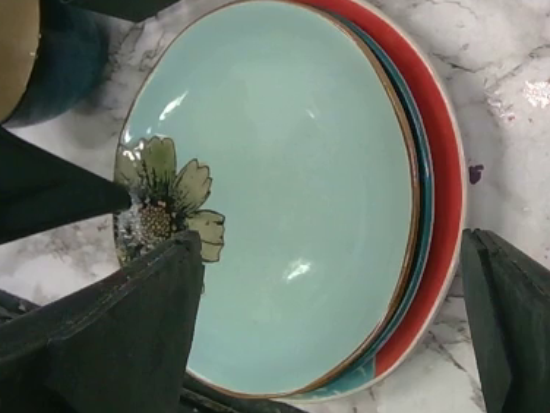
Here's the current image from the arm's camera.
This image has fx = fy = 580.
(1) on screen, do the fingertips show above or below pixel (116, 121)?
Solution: below
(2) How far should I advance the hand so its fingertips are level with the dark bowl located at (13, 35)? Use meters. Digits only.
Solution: 0.233
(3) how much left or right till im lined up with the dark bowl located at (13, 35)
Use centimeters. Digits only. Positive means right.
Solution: -22.2
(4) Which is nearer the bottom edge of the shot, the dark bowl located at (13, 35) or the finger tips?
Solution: the finger tips
